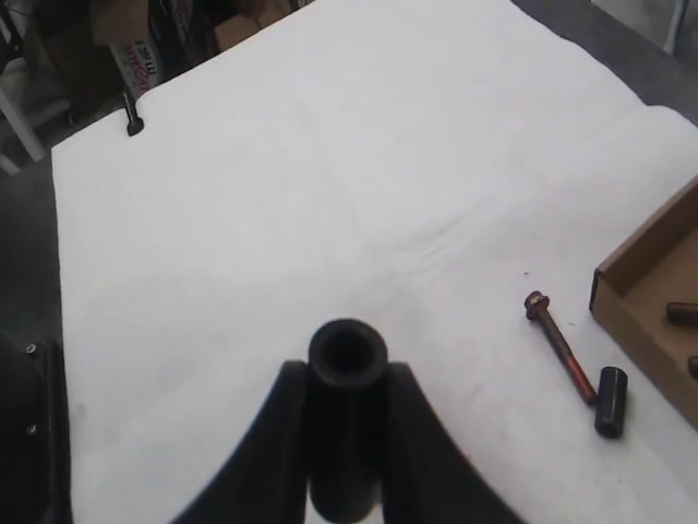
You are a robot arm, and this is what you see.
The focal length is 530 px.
**What's the camera's distance to point column 476, row 250? In centimeters, please.**
40.6 centimeters

**what's the real distance point column 476, row 250 to point column 182, row 105
In centimeters, please.**
36.6 centimeters

**For the log: distance between point column 579, row 272 and point column 349, row 238? In centimeters, please.**
17.4 centimeters

**Measure how much further back point column 182, row 105 is relative to point column 579, row 272. In centimeters, please.**
21.3 centimeters

**In three-dimensional space, how far apart are point column 259, row 85 and point column 96, row 261? In centimeters, please.**
24.2 centimeters

**Point column 349, row 238 is how far from the camera? In centimeters, please.**
43.9 centimeters

